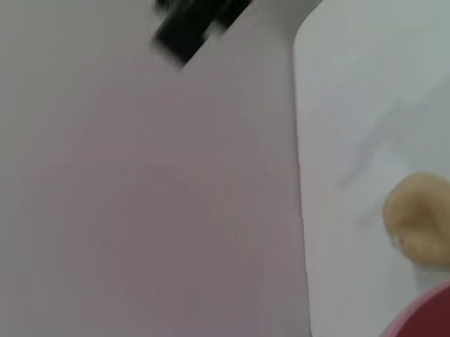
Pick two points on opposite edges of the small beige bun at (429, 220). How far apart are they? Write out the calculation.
Actual size: about 5.9 cm
Opposite edges: (429, 173), (429, 265)
Size in the image = 265 - 173 = 92 px
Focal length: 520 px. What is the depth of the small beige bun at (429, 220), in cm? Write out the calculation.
Depth = focal length * actual size / size in the image = 520 * 5.9 / 92 = 33.3 cm
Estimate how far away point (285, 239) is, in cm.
47.9
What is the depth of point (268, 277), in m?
0.45
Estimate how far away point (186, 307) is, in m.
0.39
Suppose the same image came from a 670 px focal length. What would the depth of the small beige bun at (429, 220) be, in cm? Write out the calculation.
Depth = focal length * actual size / size in the image = 670 * 5.9 / 92 = 43.0 cm
